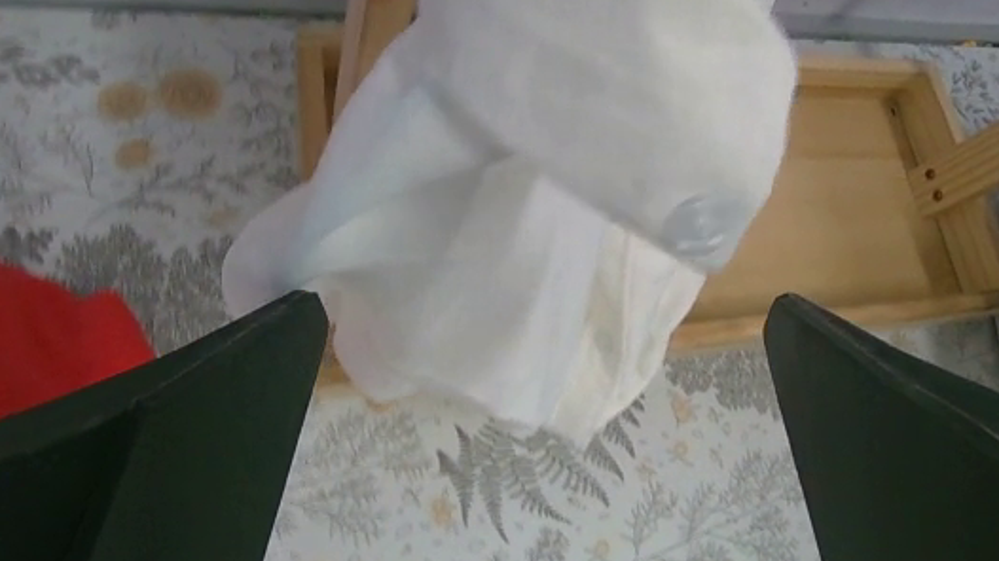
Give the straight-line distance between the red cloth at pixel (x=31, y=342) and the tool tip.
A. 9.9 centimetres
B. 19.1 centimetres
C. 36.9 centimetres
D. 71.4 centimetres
C. 36.9 centimetres
